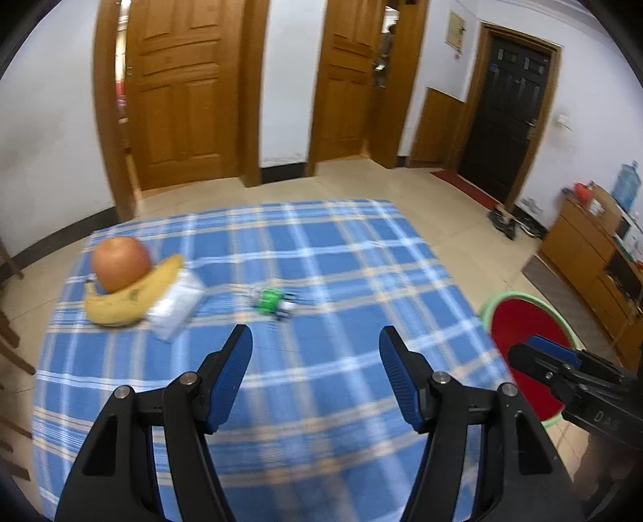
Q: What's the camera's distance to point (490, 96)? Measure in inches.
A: about 69.3 in
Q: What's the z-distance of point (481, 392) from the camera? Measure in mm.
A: about 64 mm
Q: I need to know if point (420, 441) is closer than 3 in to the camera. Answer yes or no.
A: no
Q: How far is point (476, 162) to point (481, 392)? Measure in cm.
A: about 309.6 cm
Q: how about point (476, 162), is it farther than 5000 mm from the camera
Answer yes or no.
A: no
